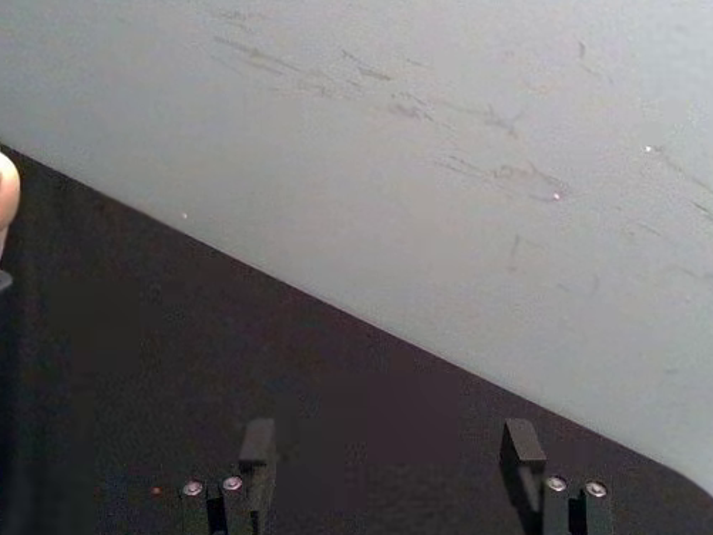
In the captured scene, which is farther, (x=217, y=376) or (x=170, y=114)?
(x=170, y=114)

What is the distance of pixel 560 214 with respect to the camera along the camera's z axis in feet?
1.252

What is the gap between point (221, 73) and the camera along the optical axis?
1.363 feet

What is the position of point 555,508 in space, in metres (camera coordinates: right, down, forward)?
(0.047, 0.057, 0.131)

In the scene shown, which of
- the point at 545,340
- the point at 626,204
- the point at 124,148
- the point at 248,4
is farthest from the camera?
the point at 124,148

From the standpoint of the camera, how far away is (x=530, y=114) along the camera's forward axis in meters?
0.364

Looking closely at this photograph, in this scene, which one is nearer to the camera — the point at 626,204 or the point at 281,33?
the point at 626,204

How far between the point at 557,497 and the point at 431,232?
28.9 centimetres

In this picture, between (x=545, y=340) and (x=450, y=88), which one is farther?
(x=545, y=340)

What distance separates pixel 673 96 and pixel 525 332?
188 mm

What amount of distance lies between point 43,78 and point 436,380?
401mm

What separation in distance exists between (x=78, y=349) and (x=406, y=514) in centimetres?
20.4

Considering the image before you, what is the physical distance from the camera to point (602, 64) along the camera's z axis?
341 mm

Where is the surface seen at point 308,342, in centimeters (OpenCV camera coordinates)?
(-3.4, 5.3, 39.7)

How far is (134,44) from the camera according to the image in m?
0.428

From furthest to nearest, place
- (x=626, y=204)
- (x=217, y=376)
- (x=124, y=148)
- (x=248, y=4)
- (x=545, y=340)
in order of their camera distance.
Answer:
(x=124, y=148), (x=545, y=340), (x=248, y=4), (x=626, y=204), (x=217, y=376)

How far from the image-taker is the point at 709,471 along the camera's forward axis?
0.419 meters

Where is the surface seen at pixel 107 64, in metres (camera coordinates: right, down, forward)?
(-0.197, -0.160, 0.440)

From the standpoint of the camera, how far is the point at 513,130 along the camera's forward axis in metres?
0.370

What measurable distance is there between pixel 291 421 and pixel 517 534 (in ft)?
0.469

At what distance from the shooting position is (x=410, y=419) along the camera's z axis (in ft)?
1.199

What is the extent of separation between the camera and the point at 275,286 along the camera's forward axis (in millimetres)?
444

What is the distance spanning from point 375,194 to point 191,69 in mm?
168
